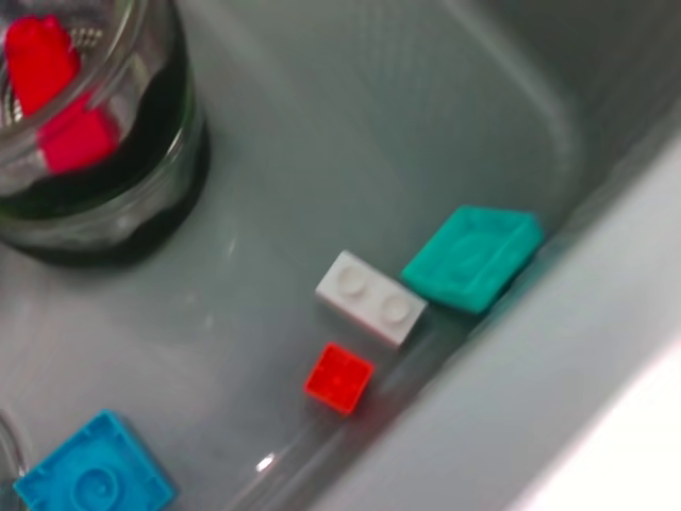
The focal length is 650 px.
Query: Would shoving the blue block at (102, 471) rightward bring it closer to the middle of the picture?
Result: yes
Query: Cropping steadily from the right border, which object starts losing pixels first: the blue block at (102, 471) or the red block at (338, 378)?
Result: the red block
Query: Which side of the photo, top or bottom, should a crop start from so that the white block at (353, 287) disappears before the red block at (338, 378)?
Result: top
